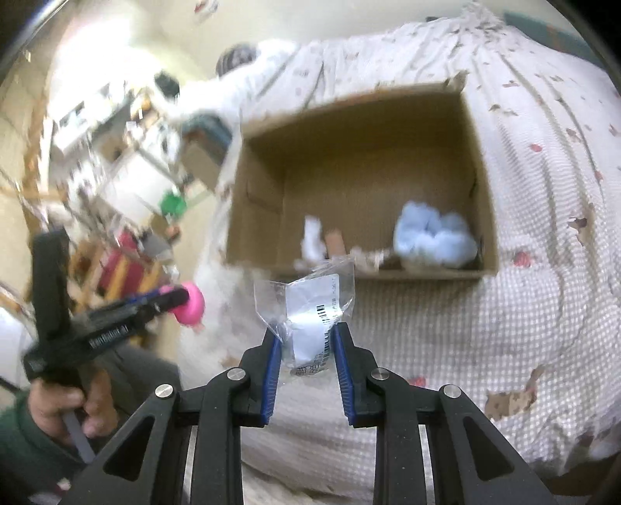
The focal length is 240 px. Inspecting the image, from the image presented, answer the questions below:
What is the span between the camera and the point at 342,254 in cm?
30.3

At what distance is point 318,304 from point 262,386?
0.196 feet

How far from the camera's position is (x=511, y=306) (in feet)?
0.533

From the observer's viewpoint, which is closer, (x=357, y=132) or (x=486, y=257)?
(x=486, y=257)

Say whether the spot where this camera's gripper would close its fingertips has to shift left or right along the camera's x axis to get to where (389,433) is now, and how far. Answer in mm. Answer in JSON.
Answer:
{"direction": "right", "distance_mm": 20}

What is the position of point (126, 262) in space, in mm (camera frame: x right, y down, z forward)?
(-1272, -50, 1317)

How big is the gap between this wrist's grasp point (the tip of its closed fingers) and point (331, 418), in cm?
13.7

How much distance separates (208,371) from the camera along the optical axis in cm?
30.0

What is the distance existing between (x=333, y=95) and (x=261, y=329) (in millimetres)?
690

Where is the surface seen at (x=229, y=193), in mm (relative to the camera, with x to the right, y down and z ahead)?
(-193, -187, 545)

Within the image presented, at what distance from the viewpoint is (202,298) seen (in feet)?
0.745

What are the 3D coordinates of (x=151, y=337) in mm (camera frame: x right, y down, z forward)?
(-1088, 474, 1348)

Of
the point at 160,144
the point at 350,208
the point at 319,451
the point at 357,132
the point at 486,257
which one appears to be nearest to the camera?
the point at 486,257

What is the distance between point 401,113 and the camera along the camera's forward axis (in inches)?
8.28

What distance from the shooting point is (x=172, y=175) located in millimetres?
2438

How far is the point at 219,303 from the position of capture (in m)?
0.374

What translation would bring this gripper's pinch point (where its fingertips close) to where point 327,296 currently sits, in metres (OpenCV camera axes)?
(0.009, -0.022, 0.000)

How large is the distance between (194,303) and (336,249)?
0.184 m

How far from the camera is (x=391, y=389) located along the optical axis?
0.068 m

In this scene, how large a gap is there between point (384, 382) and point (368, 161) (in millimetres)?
305

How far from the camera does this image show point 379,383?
0.234 ft

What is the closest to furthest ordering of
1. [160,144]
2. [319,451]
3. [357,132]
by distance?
[319,451]
[357,132]
[160,144]

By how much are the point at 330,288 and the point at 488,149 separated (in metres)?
0.349

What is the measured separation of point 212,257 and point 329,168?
0.922 ft

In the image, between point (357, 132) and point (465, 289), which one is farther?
point (357, 132)

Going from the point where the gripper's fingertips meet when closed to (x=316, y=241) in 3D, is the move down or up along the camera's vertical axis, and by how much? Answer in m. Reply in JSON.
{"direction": "up", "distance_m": 0.072}

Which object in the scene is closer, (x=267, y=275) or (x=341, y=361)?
(x=341, y=361)
